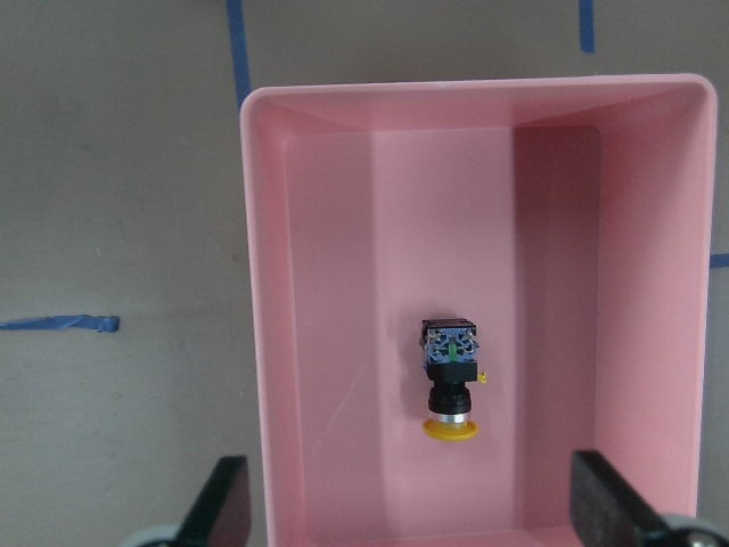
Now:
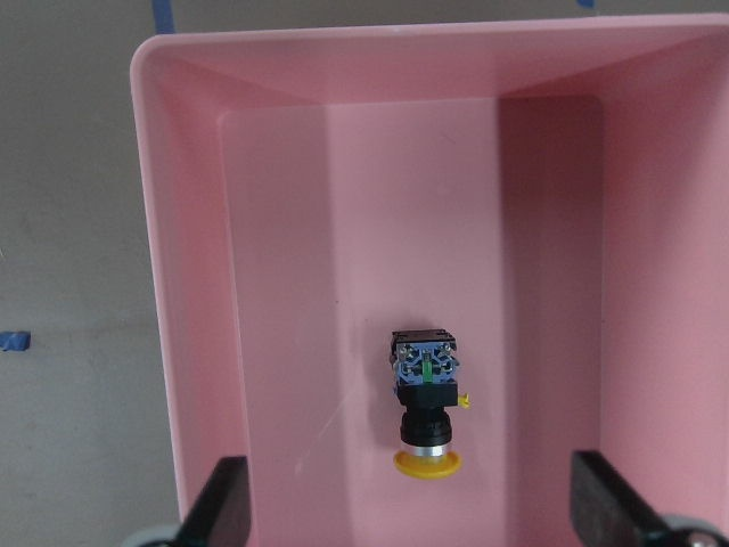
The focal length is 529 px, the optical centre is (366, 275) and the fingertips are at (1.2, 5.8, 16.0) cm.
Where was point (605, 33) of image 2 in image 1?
[602, 87]
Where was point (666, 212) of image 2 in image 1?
[651, 225]
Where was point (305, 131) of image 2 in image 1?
[354, 153]
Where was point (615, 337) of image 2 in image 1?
[608, 326]
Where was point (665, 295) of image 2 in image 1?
[649, 293]
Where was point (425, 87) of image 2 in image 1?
[455, 119]
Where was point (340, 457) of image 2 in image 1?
[376, 424]
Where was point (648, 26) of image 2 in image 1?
[636, 83]
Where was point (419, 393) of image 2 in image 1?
[445, 370]
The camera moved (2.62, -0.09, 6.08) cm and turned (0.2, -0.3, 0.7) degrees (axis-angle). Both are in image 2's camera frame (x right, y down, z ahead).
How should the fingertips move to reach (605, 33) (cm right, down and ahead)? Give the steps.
In image 1: (602, 87)
Lens distortion: small
Corrected for the turn = (602, 87) rotated by (-0.2, 0.3, -0.7) degrees = (603, 86)
Shift in y = 86 − 33 = 53 px
Pixels from centre = 86 − 275 = -189 px
Depth = (focal length × move down − pixels from centre × move ahead) ÷ shift = (529 × (-0.09) − (-189) × 6.08) ÷ 53 = (-47.61 − (-1149.12)) ÷ 53 = 1101.51 ÷ 53 = 20.8 cm
Right of the camera = (x − centre x) × depth ÷ focal length = (605 − 366) × 20.8 ÷ 529 = 9.4 cm
Down from the camera = (y − centre y) × depth ÷ focal length = (33 − 275) × 20.8 ÷ 529 = -9.5 cm
From the fingertips = (right, down, depth) − fingertips = (9.4, -9.5, 20.8) − (1.2, 5.8, 16.0) = (8.2, -15.3, 4.8) cm
Would closing now pinch that exact spot? no
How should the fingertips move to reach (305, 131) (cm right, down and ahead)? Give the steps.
In image 1: (354, 153)
Lens distortion: small
Corrected for the turn = (354, 153) rotated by (-0.2, 0.3, -0.7) degrees = (355, 155)
Shift in x = 355 − 305 = 50 px
Pixels from centre = 355 − 366 = -11 px
Depth = (focal length × move right − pixels from centre × move ahead) ÷ shift = (529 × 2.62 − (-11) × 6.08) ÷ 50 = (1385.98 − (-66.88)) ÷ 50 = 1452.86 ÷ 50 = 29.1 cm
Right of the camera = (x − centre x) × depth ÷ focal length = (305 − 366) × 29.1 ÷ 529 = -3.4 cm
Down from the camera = (y − centre y) × depth ÷ focal length = (131 − 275) × 29.1 ÷ 529 = -7.9 cm
From the fingertips = (right, down, depth) − fingertips = (-3.4, -7.9, 29.1) − (1.2, 5.8, 16.0) = (-4.6, -13.7, 13.1) cm
Would closing now pinch that exact spot? no
